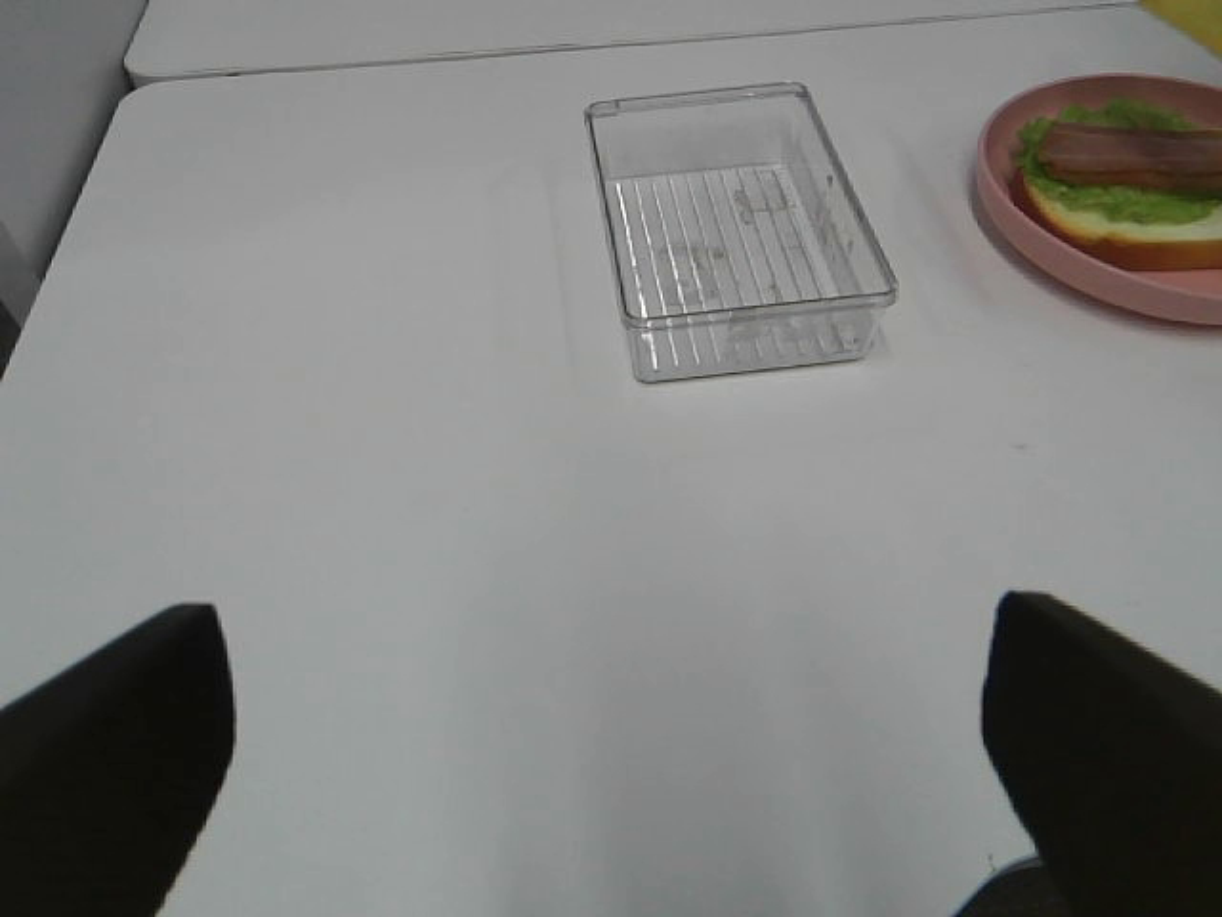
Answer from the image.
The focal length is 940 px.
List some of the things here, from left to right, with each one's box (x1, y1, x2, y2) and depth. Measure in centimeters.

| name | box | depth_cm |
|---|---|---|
| pink plate | [976, 75, 1222, 325] | 47.3 |
| bread slice | [1014, 168, 1222, 271] | 50.3 |
| green lettuce | [1016, 99, 1222, 224] | 52.0 |

